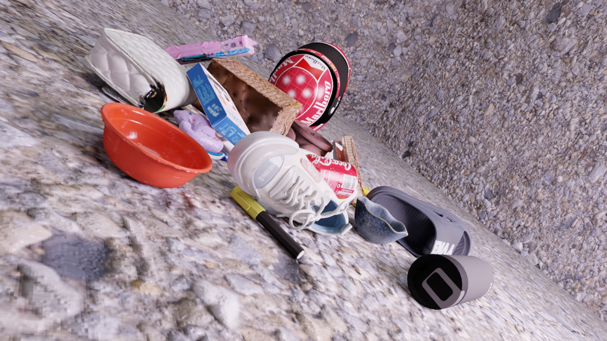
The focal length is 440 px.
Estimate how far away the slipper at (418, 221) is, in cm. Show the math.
Opposite edges: (366, 196), (471, 242)
Actual size parallel to the image plane ~ 23.7 cm
Apparent size = sqrt((471 - 366)**2 + (242 - 196)**2) = 115 px
Depth = focal length * actual size / apparent size = 440 * 23.7 / 115 = 90.7 cm
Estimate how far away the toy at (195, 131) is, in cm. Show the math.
Opposite edges: (175, 110), (222, 149)
Actual size parallel to the image plane ~ 9.5 cm
Apparent size = sqrt((222 - 175)**2 + (149 - 110)**2) = 61 px
Depth = focal length * actual size / apparent size = 440 * 9.5 / 61 = 68.5 cm
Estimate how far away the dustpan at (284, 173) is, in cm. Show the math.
Opposite edges: (228, 154), (349, 205)
Actual size parallel to the image plane ~ 24.1 cm
Apparent size = sqrt((349 - 228)**2 + (205 - 154)**2) = 131 px
Depth = focal length * actual size / apparent size = 440 * 24.1 / 131 = 80.9 cm
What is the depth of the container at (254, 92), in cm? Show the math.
Opposite edges: (207, 68), (291, 125)
Actual size parallel to the image plane ~ 20.7 cm
Apparent size = sqrt((291 - 207)**2 + (125 - 68)**2) = 102 px
Depth = focal length * actual size / apparent size = 440 * 20.7 / 102 = 89.3 cm
